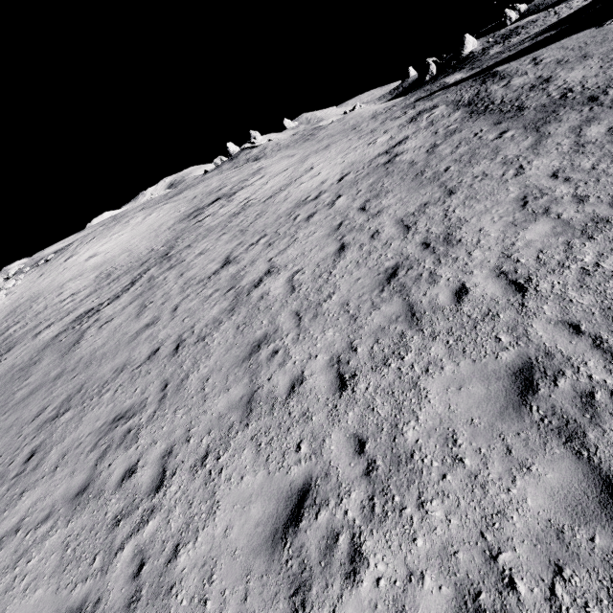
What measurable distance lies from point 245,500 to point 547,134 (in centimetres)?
1430

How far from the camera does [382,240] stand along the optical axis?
31.9 ft

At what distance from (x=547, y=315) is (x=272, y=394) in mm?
5536

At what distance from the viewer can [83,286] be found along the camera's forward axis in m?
18.9

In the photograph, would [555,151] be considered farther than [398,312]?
Yes

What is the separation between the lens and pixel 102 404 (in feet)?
29.3

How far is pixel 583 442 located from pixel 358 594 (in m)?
3.46

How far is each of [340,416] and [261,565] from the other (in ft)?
8.08

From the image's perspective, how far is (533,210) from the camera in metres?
7.94

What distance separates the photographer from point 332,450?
17.2ft

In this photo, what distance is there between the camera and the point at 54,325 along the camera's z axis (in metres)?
15.9

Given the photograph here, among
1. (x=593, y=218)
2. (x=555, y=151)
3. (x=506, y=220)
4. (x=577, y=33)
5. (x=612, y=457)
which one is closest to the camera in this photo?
(x=612, y=457)

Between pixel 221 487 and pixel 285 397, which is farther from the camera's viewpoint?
pixel 285 397

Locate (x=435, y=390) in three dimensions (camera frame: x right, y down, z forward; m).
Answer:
(2.24, 1.46, 5.33)

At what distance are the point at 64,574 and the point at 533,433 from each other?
321 inches

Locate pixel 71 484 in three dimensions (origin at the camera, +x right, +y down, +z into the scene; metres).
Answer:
(-5.40, 4.08, 7.04)

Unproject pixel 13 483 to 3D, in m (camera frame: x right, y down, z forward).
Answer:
(-7.46, 4.51, 7.82)

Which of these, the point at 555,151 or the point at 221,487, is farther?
the point at 555,151

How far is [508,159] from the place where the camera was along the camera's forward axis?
10.4 meters

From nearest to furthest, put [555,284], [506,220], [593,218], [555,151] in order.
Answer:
1. [555,284]
2. [593,218]
3. [506,220]
4. [555,151]

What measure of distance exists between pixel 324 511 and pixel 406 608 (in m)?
1.44

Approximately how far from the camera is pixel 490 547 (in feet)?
11.8

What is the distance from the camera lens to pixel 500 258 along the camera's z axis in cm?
711
